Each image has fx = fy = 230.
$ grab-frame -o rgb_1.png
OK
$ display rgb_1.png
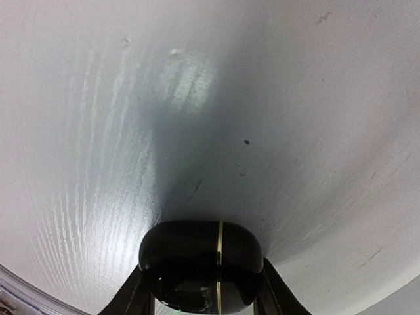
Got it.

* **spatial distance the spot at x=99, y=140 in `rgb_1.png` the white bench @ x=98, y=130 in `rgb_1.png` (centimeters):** 0.3
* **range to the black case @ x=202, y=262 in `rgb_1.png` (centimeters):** 6.9
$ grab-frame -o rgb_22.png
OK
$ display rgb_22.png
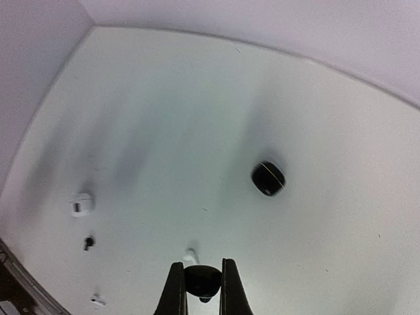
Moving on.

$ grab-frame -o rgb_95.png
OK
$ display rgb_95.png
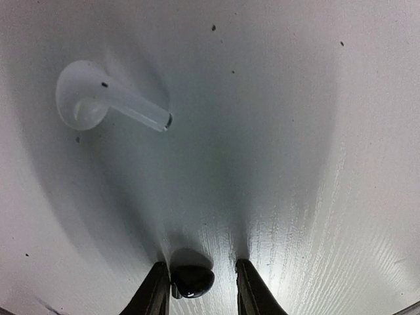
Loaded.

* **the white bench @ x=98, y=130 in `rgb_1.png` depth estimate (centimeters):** 6.5
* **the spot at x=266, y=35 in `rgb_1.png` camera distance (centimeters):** 4.7
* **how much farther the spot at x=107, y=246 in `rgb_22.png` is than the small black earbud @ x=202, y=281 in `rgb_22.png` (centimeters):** 30.2
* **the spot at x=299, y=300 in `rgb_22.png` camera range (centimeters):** 29.9
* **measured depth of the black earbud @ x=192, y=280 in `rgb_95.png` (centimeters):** 8.9
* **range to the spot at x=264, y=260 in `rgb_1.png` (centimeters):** 8.5
